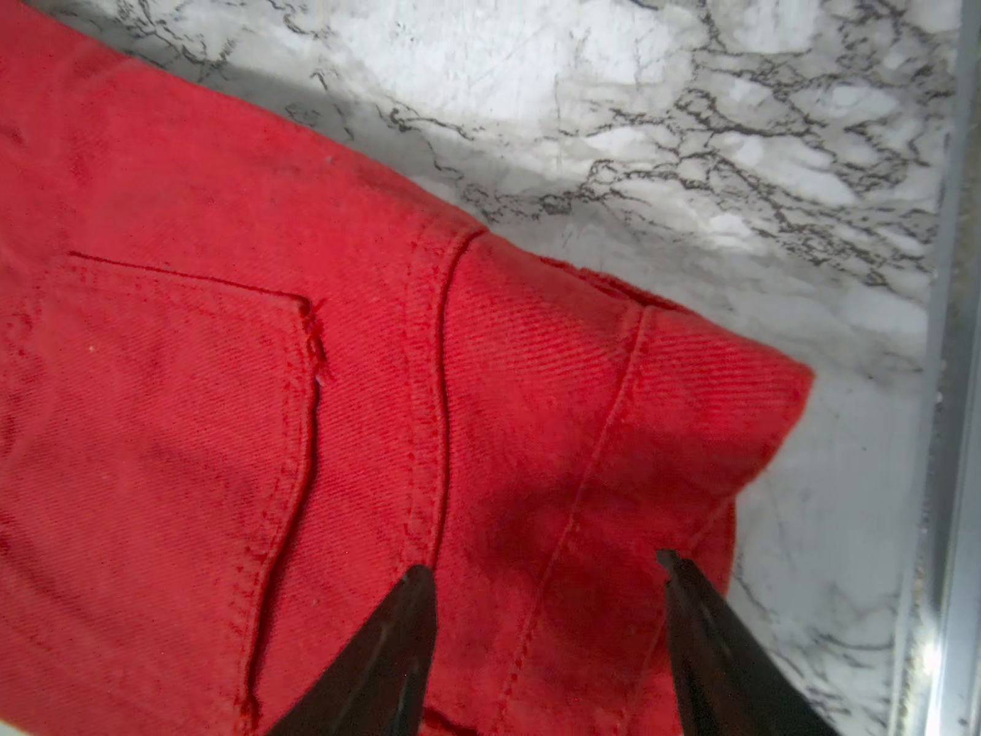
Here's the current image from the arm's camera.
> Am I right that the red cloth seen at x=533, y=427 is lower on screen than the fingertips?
No.
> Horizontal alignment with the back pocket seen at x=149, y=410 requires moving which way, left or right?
Left.
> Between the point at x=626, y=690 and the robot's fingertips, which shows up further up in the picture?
The robot's fingertips.
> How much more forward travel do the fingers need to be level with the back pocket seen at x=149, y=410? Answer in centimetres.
4.0cm.
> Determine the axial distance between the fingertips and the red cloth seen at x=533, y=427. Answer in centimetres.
1.4cm.
